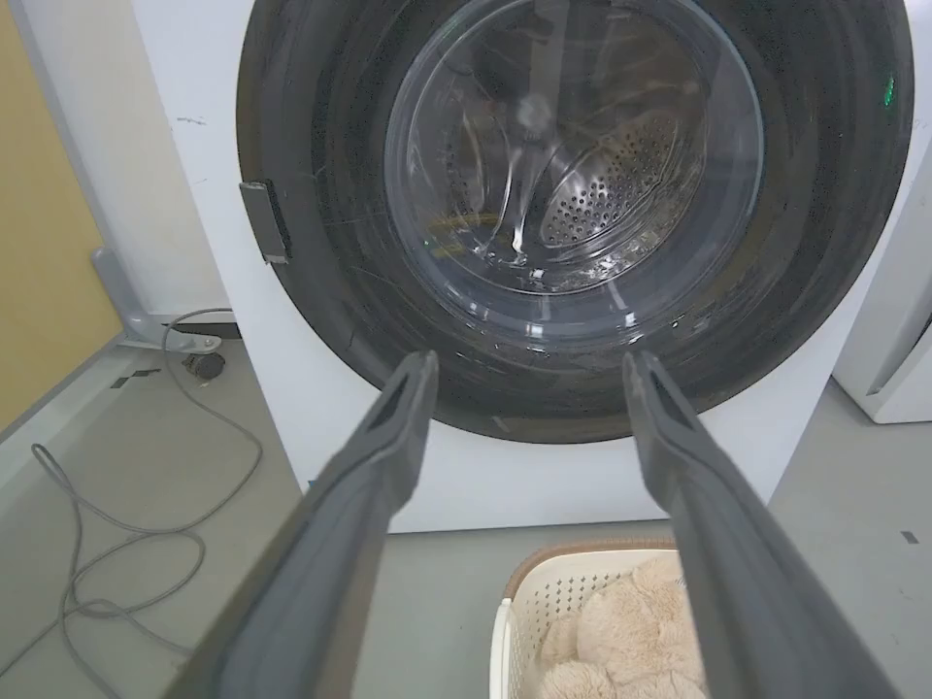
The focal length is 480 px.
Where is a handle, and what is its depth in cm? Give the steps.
Location: (265, 222)
Edges: (254, 180), (281, 264)
Size in the image = √((281 − 254)² + (264 − 180)²) = 88 px
Physical size ≈ 6.3 cm
Distance = focal length × physical size / size in the image = 480 × 6.3 / 88 = 34.4 cm
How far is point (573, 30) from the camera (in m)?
0.355
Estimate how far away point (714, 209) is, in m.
0.441
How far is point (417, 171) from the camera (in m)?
0.402
